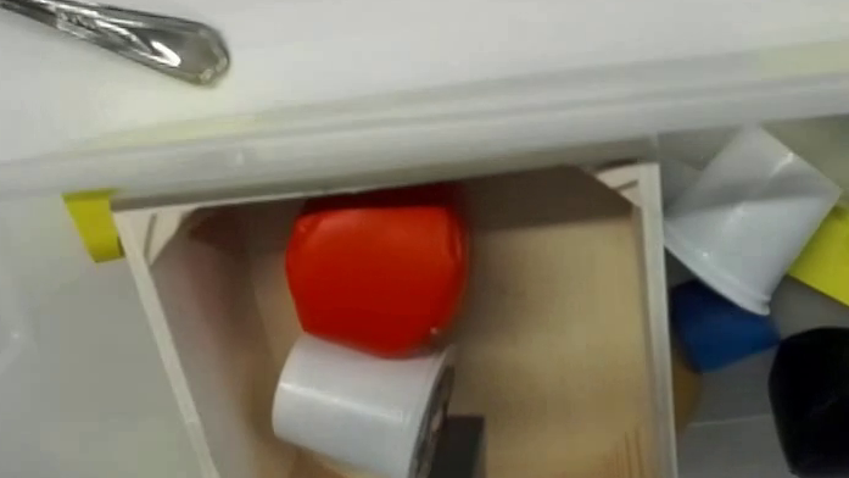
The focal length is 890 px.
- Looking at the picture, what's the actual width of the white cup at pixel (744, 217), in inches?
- Approximately 1.5 inches.
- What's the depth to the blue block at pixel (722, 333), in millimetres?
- 316 millimetres.
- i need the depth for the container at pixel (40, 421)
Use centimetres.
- That's 35.9 centimetres.
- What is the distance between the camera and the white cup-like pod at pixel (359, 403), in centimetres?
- Roughly 26.1 centimetres.
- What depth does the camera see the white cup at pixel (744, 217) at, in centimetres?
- About 26.6 centimetres.
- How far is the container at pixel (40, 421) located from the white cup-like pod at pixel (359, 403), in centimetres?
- approx 18.0 centimetres
